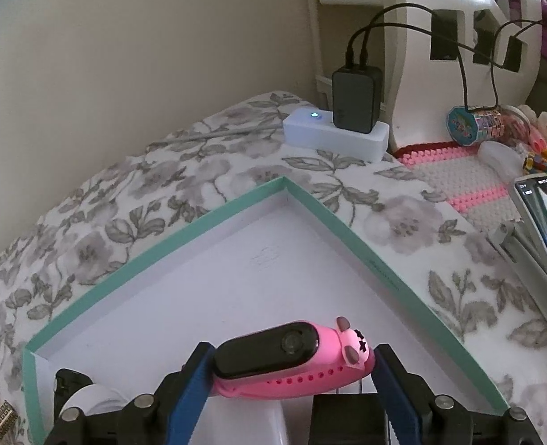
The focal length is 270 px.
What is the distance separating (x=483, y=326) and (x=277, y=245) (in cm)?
16.7

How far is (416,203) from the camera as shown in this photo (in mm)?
225

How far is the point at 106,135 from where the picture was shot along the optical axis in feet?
1.29

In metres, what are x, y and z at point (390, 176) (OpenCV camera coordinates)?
(0.115, -0.049, 0.256)

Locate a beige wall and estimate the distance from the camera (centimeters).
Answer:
[108, 71], 33.9 centimeters

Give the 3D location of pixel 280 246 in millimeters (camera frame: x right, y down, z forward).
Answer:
(5, 18, 212)

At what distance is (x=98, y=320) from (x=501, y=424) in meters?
0.27

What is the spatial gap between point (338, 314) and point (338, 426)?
77 mm

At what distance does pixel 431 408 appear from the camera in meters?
0.06

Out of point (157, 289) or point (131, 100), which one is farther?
point (131, 100)

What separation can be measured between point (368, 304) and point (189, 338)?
0.12m

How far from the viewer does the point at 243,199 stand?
0.716 feet

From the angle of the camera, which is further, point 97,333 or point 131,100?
point 131,100

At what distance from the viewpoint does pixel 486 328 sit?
136 mm

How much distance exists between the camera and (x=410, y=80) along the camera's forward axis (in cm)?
24.6

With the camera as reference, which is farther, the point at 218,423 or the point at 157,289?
the point at 157,289

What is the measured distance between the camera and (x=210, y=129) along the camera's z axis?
0.39 meters

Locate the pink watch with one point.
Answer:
(293, 361)

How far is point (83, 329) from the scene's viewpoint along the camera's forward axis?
18.8cm
